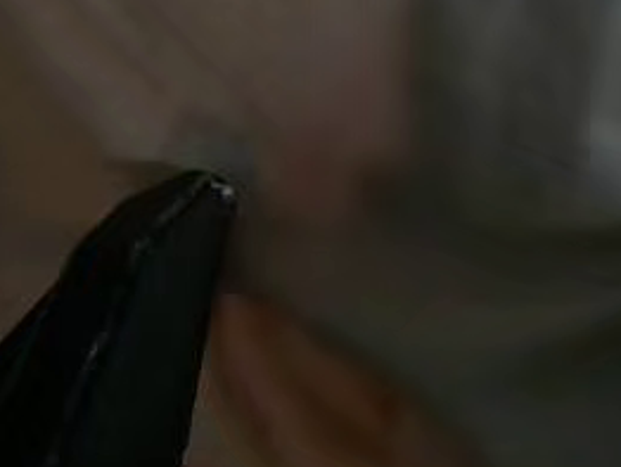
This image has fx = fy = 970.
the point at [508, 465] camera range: 0.122 m.
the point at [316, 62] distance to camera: 0.102 m.
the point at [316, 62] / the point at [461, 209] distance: 0.022 m.
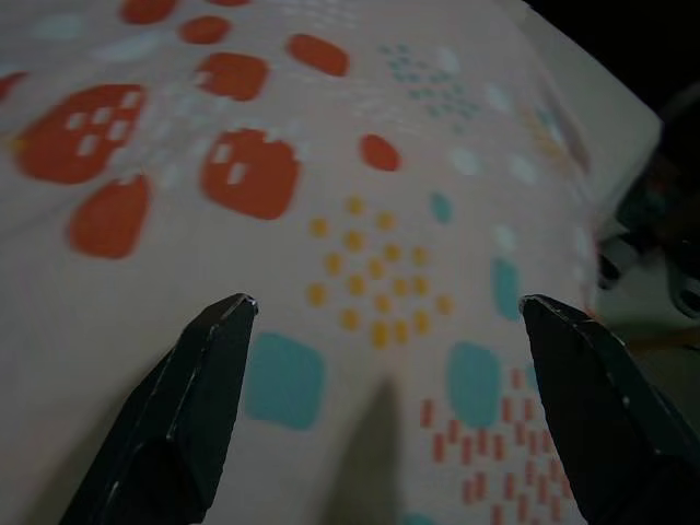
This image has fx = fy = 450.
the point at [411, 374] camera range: 0.146 m.
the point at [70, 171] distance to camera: 0.132 m.
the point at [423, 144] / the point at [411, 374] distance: 0.103 m.
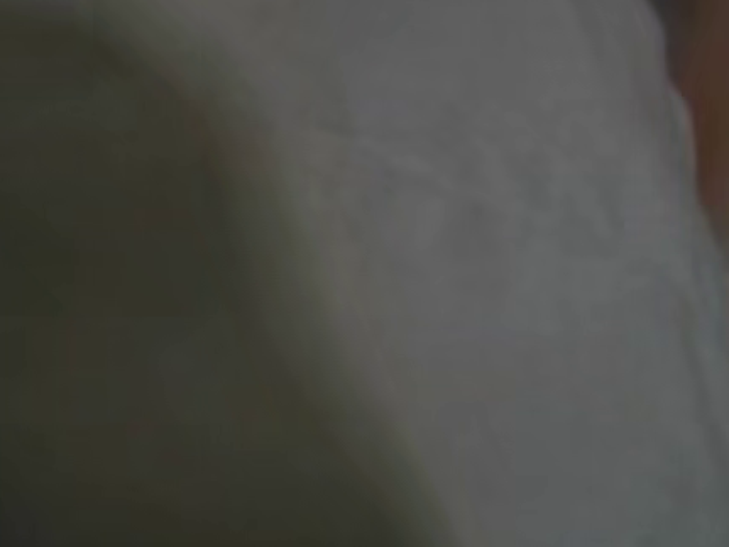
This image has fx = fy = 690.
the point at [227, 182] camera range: 0.076 m.
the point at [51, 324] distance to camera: 0.074 m.
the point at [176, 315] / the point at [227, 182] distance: 0.015 m.
